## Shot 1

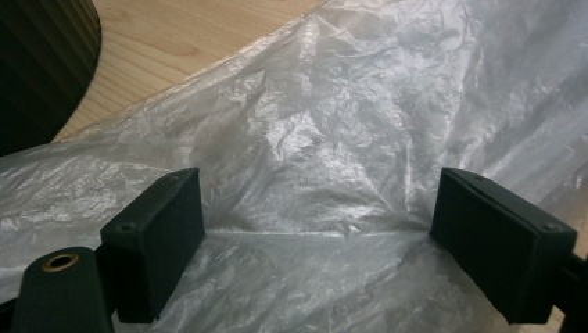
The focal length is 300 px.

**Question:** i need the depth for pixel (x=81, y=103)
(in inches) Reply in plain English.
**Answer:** I'd estimate 5.2 inches.

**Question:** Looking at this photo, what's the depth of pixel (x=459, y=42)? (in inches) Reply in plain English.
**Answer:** It's roughly 5.8 inches from the lens.

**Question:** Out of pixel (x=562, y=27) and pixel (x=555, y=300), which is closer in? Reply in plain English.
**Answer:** It's pixel (x=555, y=300).

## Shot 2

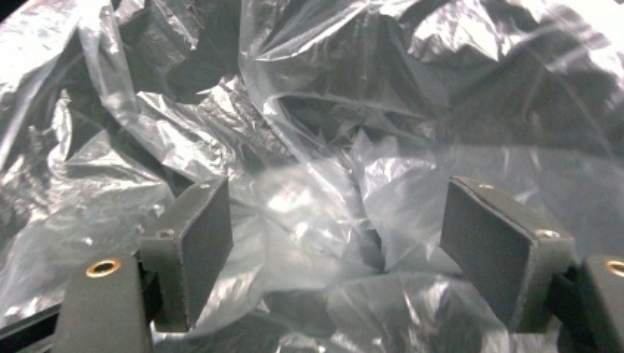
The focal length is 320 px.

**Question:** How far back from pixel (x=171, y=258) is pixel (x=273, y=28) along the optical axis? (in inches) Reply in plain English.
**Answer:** 3.6 inches behind.

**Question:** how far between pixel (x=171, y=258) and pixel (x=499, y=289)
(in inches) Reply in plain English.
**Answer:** About 3.0 inches apart.

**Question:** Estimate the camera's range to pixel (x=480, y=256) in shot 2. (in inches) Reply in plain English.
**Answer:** Pixel (x=480, y=256) in shot 2 sits about 3.2 inches away.

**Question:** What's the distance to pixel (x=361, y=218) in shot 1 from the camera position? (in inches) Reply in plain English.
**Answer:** It's about 4.2 inches away.

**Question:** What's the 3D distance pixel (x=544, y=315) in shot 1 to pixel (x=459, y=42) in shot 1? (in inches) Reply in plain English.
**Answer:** Estimated: 5.1 inches.

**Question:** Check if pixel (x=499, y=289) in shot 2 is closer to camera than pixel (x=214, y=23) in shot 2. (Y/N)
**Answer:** Y

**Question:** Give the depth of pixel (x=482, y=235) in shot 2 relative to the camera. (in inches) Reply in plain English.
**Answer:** 3.2 inches.

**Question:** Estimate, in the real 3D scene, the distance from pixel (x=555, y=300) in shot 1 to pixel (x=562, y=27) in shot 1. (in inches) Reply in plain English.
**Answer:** Roughly 6.0 inches in a straight line.

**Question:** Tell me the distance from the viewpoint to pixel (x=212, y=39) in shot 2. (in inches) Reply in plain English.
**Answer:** 6.6 inches, roughly.

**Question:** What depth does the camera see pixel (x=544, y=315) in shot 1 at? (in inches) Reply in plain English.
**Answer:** Approximately 2.5 inches.

